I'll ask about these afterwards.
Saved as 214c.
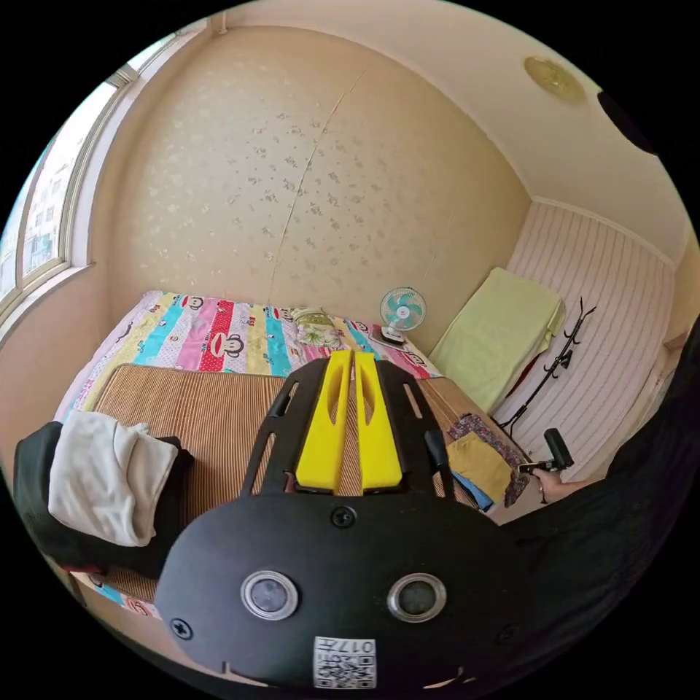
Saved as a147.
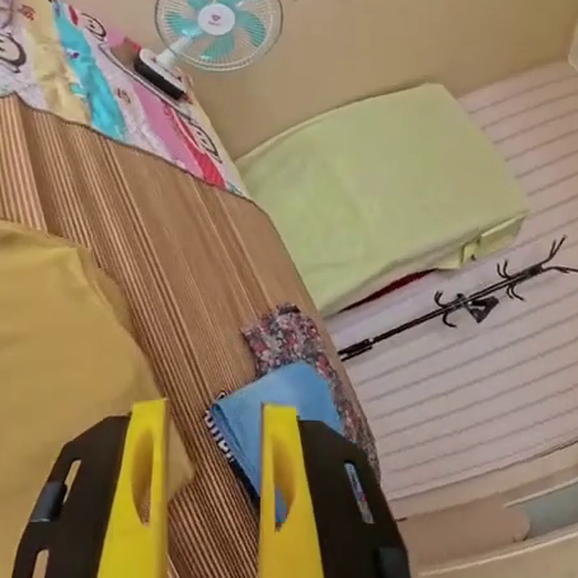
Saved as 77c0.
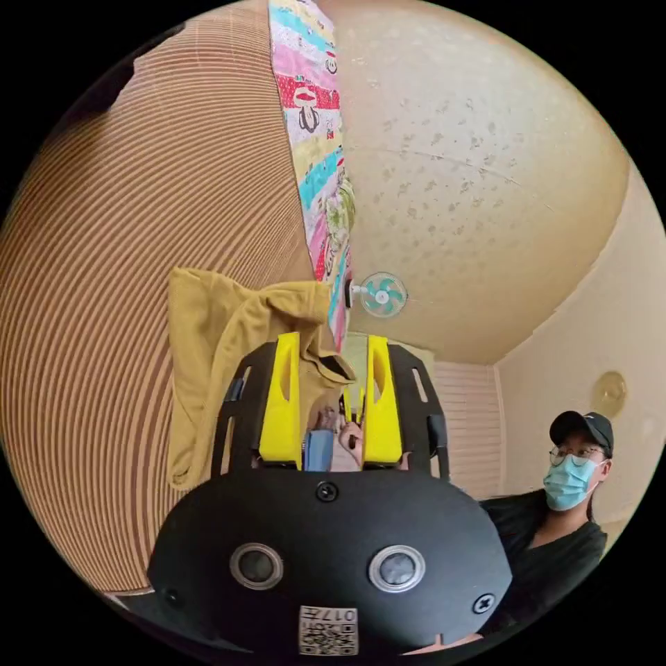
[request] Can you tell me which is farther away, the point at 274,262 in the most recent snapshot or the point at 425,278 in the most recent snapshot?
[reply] The point at 425,278 in the most recent snapshot is the farther one.
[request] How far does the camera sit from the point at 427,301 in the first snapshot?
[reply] The camera is 6.5 ft from the point at 427,301 in the first snapshot.
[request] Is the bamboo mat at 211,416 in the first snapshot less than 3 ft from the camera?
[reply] Yes.
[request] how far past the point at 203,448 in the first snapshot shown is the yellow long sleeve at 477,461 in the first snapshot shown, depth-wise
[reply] I'd say 0.9 ft.
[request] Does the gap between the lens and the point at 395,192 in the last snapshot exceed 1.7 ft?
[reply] Yes.
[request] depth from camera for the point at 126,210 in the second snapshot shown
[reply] Approximately 1.7 ft.
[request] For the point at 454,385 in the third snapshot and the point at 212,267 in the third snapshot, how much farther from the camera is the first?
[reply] Estimated 7.6 ft.
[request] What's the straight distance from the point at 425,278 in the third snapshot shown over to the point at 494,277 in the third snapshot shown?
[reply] I'd say 2.2 ft.
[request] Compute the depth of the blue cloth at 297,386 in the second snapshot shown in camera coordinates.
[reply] It's roughly 1.9 ft from the lens.
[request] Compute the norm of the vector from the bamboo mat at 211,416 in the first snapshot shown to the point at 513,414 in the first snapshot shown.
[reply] Roughly 9.7 ft in a straight line.
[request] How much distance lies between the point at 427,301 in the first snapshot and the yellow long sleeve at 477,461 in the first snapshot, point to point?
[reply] My estimate is 5.3 ft.
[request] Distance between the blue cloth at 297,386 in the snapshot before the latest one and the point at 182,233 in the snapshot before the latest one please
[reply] Somewhere around 1.1 ft.
